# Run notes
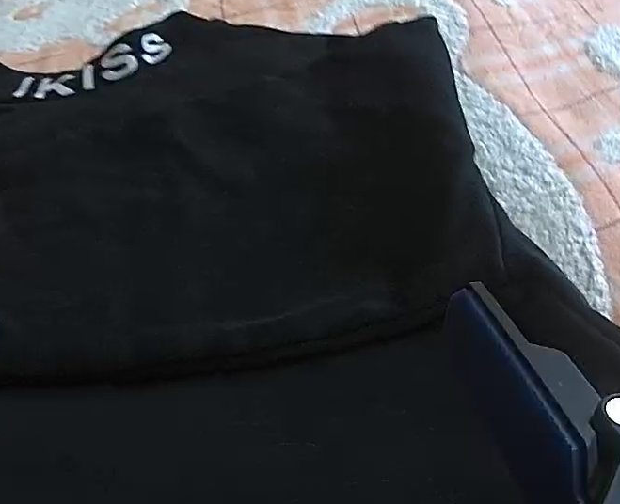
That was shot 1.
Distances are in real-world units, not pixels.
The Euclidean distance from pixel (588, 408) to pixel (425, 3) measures 311 millimetres.
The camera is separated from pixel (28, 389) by 187 millimetres.
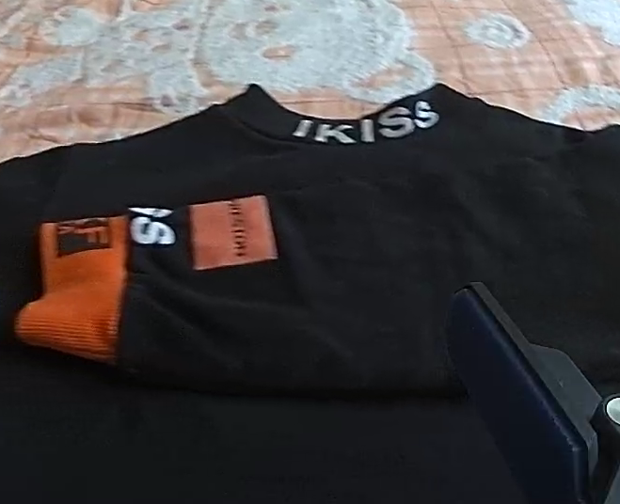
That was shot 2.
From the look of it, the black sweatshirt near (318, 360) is 243 millimetres from the camera.
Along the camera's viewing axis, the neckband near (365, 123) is 357 millimetres out.
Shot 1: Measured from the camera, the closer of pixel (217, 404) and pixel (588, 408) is pixel (588, 408).
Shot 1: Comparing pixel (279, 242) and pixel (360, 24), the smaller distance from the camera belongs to pixel (279, 242).
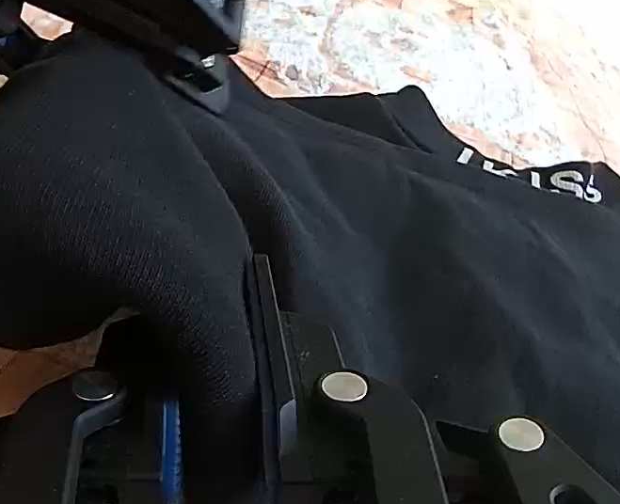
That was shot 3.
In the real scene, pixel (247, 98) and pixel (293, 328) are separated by 192 millimetres, point to point.
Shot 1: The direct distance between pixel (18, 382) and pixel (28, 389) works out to 5 millimetres.
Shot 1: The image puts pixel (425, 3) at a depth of 335 millimetres.
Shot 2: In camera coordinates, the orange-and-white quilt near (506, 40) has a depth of 455 millimetres.
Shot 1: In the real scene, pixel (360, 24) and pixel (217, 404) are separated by 243 millimetres, point to point.
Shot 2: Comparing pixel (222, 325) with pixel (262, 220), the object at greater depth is pixel (262, 220).
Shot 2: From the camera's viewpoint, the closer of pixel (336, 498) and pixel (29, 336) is pixel (336, 498).
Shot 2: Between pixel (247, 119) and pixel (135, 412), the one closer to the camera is pixel (135, 412).
